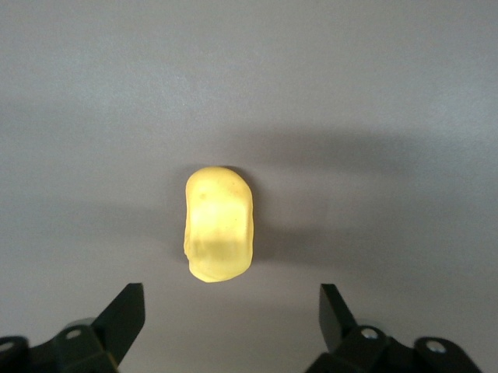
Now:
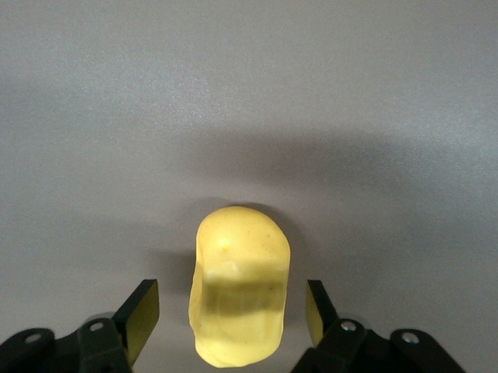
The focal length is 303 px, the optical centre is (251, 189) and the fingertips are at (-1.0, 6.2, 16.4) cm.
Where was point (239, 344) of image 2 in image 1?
[218, 261]
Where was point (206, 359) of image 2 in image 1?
[197, 275]
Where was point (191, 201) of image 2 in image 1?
[181, 168]
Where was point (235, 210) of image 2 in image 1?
[210, 168]
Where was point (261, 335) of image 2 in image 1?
[234, 253]
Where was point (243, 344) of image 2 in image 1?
[220, 260]
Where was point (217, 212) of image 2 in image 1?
[199, 170]
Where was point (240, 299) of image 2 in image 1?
[216, 229]
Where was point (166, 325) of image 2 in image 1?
[166, 263]
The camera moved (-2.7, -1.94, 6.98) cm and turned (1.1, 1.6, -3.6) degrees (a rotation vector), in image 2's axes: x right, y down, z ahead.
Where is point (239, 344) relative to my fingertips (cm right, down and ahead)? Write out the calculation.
Match in image 1: (218, 261)
Lens distortion: small
Corrected for the turn = (218, 261) rotated by (-1.1, -1.6, 3.6) degrees = (205, 265)
Shift in y = 265 − 344 = -79 px
Pixels from centre = 265 − 189 = 76 px
Depth = (focal length × move down − pixels from centre × move ahead) ÷ shift = (303 × (-1.94) − 76 × 6.98) ÷ (-79) = (-587.82 − 530.48) ÷ (-79) = -1118.3 ÷ (-79) = 14.2 cm
Right of the camera = (x − centre x) × depth ÷ focal length = (239 − 251) × 14.2 ÷ 303 = -0.6 cm
Down from the camera = (y − centre y) × depth ÷ focal length = (344 − 189) × 14.2 ÷ 303 = 7.3 cm
Offset = (right, down, depth) − fingertips = (-0.6, 7.3, 14.2) − (-1.0, 6.2, 16.4) = (0.4, 1.1, -2.2) cm
Between the fingers? yes
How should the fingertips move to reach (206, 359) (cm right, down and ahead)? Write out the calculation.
Match in image 1: (197, 275)
Lens distortion: small
Corrected for the turn = (197, 275) rotated by (-1.1, -1.6, 3.6) degrees = (182, 278)
Shift in y = 278 − 359 = -81 px
Pixels from centre = 278 − 189 = 89 px
Depth = (focal length × move down − pixels from centre × move ahead) ÷ shift = (303 × (-1.94) − 89 × 6.98) ÷ (-81) = (-587.82 − 621.22) ÷ (-81) = -1209.04 ÷ (-81) = 14.9 cm
Right of the camera = (x − centre x) × depth ÷ focal length = (206 − 251) × 14.9 ÷ 303 = -2.2 cm
Down from the camera = (y − centre y) × depth ÷ focal length = (359 − 189) × 14.9 ÷ 303 = 8.4 cm
Offset = (right, down, depth) − fingertips = (-2.2, 8.4, 14.9) − (-1.0, 6.2, 16.4) = (-1.2, 2.2, -1.5) cm
Between the fingers? no
